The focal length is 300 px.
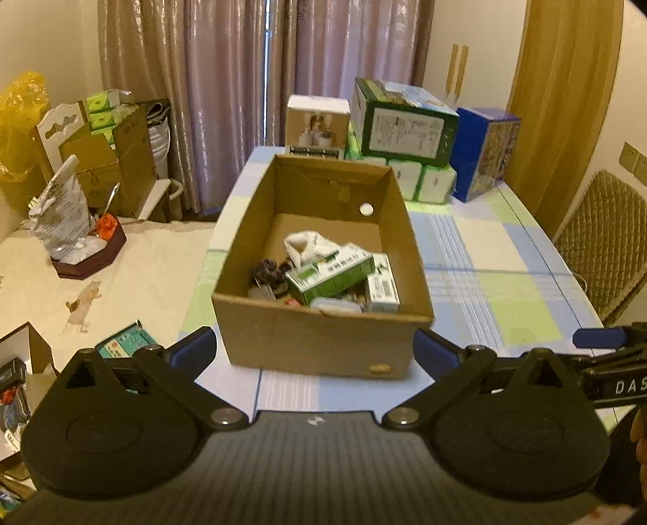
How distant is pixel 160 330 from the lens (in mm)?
664

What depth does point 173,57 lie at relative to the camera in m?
1.20

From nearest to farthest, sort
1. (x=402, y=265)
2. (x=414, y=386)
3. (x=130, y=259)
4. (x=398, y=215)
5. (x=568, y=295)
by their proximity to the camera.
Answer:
(x=414, y=386)
(x=402, y=265)
(x=398, y=215)
(x=568, y=295)
(x=130, y=259)

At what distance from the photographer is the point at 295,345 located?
0.30 m

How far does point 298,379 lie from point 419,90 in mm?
731

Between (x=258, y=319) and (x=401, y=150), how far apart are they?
0.49 meters

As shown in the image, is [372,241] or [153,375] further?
[372,241]

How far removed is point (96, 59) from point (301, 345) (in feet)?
6.49

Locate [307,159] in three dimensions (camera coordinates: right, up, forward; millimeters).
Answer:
(-16, 171, 516)

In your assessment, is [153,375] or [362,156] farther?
[362,156]

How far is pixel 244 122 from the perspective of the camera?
60.56 inches

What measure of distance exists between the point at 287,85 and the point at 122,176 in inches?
36.93

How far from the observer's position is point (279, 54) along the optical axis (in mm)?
1264

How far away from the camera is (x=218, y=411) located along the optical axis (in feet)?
0.20

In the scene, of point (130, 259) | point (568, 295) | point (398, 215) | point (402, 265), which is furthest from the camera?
point (130, 259)

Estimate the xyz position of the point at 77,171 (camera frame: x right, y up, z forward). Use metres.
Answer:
(-0.900, 0.319, 0.844)

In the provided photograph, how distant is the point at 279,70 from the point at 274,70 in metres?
0.03

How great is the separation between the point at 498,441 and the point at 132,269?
0.98 m

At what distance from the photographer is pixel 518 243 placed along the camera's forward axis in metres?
0.60

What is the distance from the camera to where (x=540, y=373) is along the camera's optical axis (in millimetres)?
72

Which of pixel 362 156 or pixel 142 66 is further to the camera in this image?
pixel 142 66

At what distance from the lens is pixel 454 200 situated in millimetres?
706

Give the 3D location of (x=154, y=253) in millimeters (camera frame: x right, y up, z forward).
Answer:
(-517, 11, 873)
